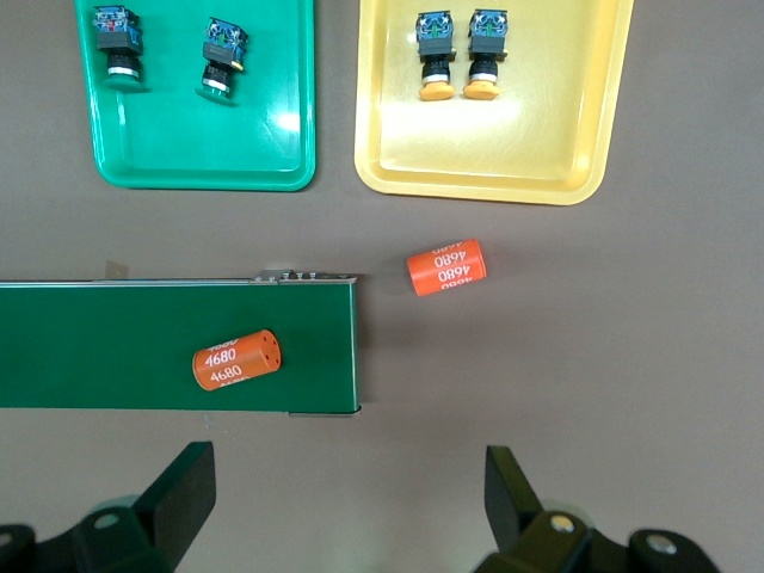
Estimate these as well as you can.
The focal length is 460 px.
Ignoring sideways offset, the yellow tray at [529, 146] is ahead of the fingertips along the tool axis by 14 inches.
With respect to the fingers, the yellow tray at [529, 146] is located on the right.
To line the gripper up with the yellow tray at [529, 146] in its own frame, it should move 7 inches right and 7 inches up.
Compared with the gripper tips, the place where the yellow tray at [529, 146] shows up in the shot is higher.
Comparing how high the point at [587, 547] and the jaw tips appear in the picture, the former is lower.
